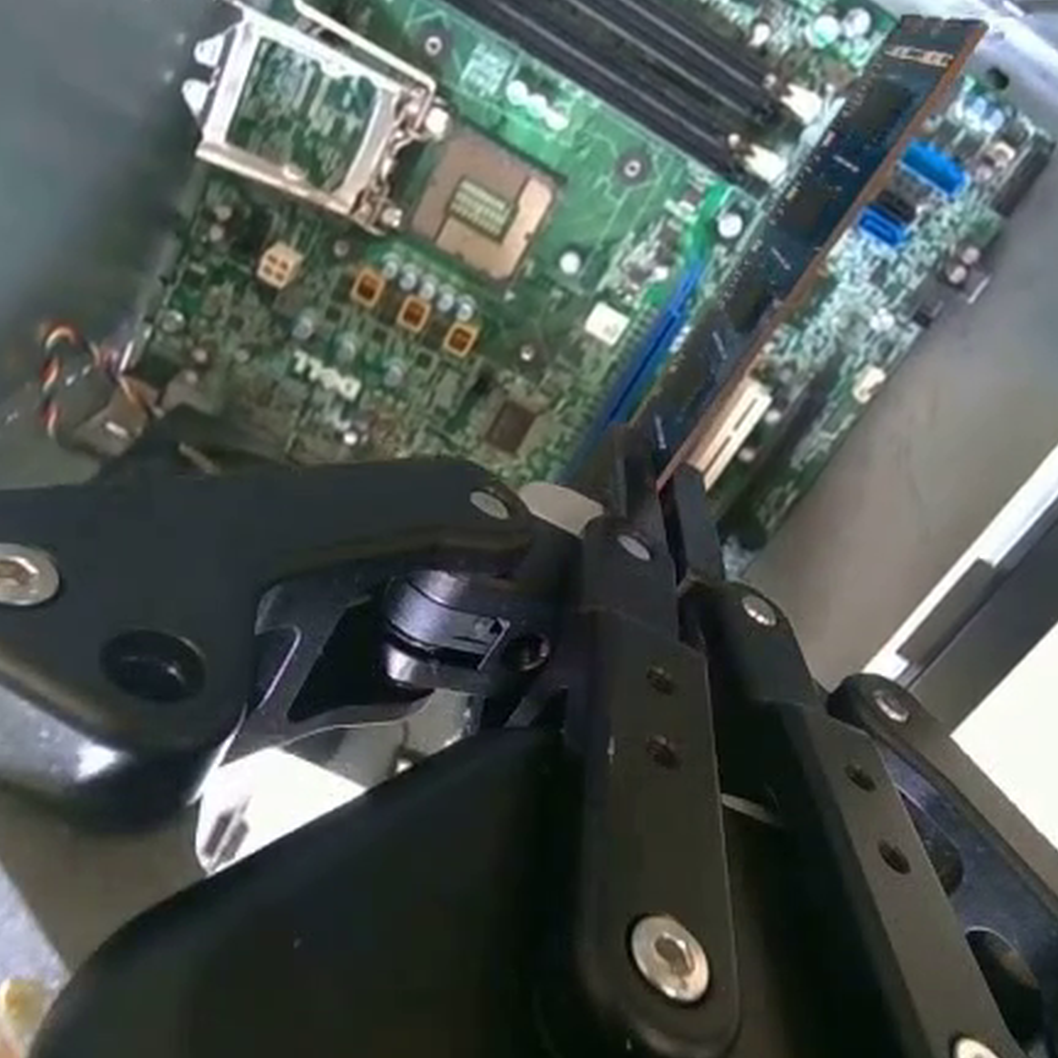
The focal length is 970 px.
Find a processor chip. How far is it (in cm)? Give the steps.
Location: (486, 202)
Edge pixels: (430, 176), (536, 233)
Apparent span = √((536 - 430)² + (233 - 176)²) = 120 px
Real span ≈ 4.0 cm
Depth = focal length × real span / apparent span = 970 × 4.0 / 120 = 32.3 cm
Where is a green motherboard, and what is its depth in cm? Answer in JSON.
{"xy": [478, 324], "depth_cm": 35.4}
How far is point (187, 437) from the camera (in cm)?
30.4
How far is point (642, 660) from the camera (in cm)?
9.5
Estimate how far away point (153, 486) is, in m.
0.087
